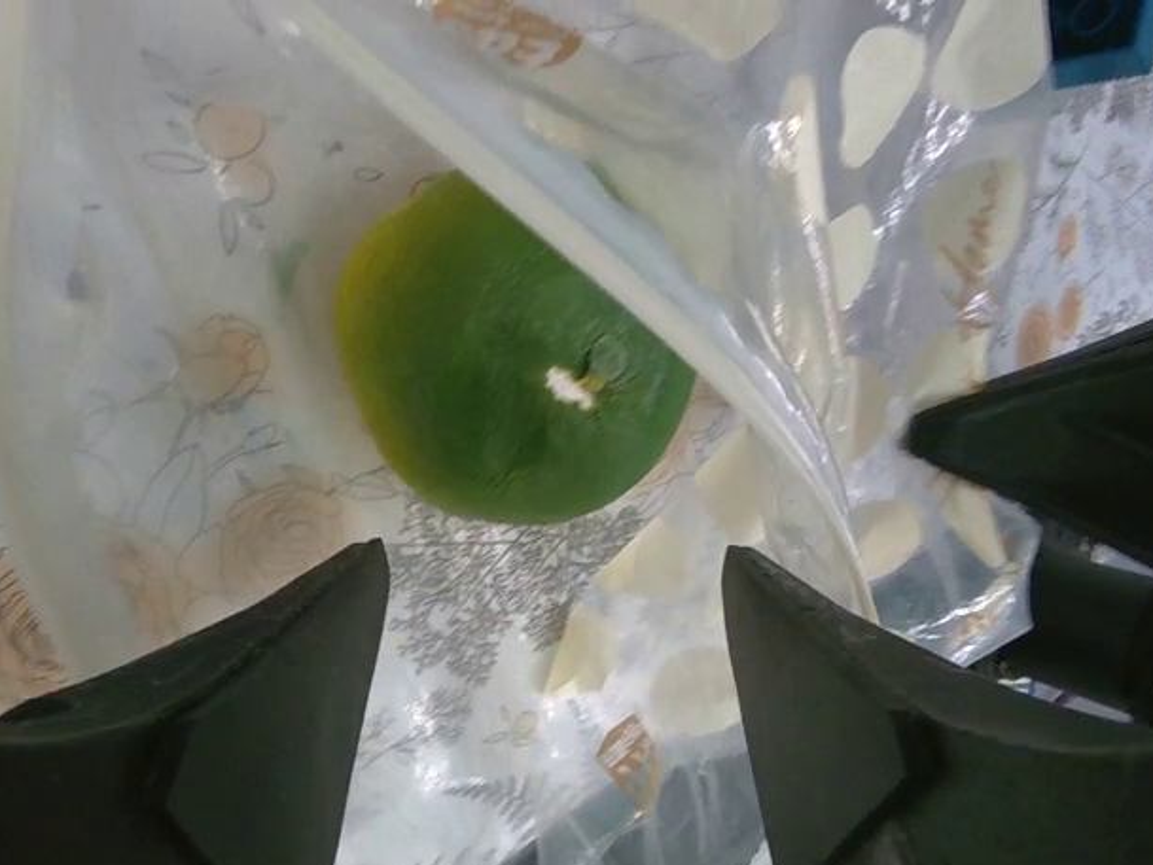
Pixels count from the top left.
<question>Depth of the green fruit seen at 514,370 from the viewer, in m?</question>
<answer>~0.152 m</answer>
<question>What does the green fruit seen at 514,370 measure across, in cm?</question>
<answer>~5.3 cm</answer>
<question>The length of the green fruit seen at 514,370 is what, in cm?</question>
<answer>~7.5 cm</answer>
